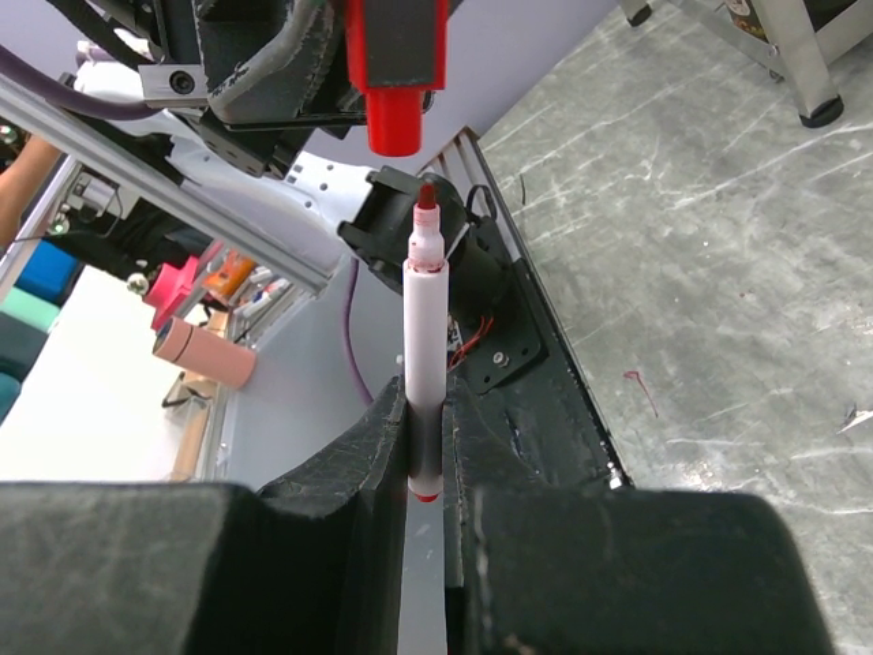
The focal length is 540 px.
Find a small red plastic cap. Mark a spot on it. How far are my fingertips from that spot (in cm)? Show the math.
Where the fingertips would meet: pixel (428, 391), depth ≈ 14.9 cm
Small red plastic cap: pixel (396, 109), depth ≈ 8.0 cm
Ahead = object depth - fingertip depth = 8.0 - 14.9 = -6.9 cm
Right of the fingertips ≈ -0.2 cm
Down from the fingertips ≈ -5.1 cm
Total distance = √(ahead² + right² + down²) = √((-6.9)² + (-0.2)² + (-5.1)²) = 8.6 cm
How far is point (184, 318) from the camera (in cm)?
123.6
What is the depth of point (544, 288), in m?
0.46
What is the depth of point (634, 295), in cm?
38.6
